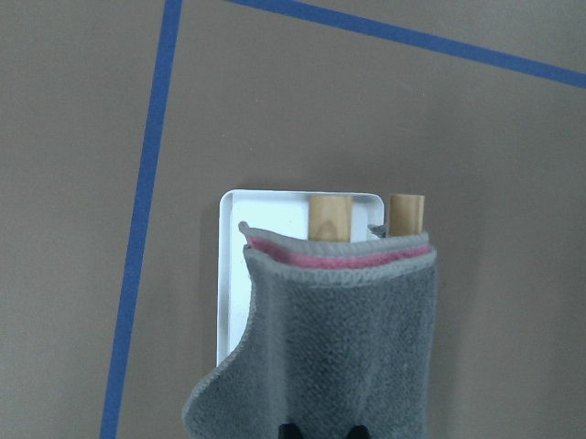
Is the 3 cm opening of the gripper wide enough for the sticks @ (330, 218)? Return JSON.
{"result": true}

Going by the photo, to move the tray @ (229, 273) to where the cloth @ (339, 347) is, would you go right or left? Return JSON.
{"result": "right"}

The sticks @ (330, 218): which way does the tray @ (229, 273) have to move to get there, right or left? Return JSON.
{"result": "right"}

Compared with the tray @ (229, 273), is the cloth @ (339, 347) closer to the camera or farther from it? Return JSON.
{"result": "closer"}

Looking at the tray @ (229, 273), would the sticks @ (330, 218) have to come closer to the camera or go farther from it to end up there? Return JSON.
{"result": "farther"}

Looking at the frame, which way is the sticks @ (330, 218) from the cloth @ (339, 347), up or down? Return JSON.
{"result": "up"}

